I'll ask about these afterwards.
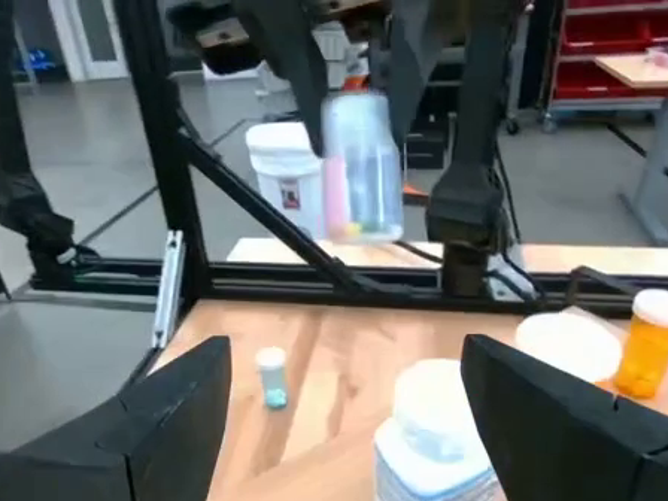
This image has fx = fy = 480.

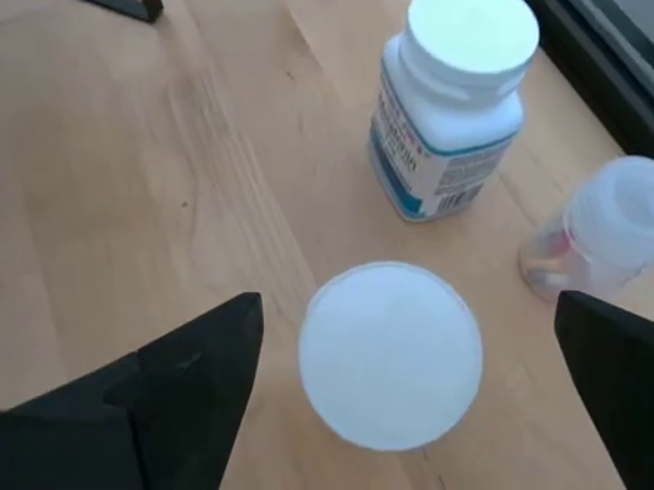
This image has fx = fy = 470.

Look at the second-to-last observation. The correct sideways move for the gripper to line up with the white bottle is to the right.
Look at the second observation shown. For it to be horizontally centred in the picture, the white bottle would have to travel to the left.
